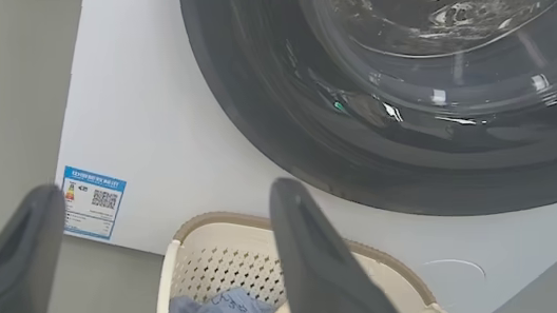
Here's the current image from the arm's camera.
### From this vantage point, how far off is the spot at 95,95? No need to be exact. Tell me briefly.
437 millimetres, roughly.

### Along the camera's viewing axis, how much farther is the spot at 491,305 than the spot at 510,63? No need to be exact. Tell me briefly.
Around 221 millimetres deeper.

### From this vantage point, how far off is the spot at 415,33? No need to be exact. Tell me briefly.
Estimated at 483 millimetres.

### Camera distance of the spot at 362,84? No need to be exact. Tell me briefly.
Looks like 459 millimetres.

